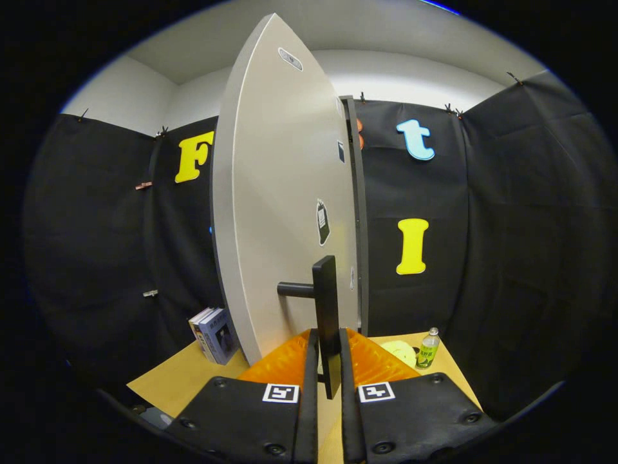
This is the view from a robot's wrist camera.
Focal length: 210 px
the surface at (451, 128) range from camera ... 90.0 cm
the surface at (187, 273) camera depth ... 100.5 cm
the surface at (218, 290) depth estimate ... 99.9 cm
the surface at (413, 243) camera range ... 96.3 cm
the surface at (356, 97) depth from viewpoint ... 97.8 cm
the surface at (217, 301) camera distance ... 100.2 cm
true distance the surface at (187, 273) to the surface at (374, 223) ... 103.3 cm
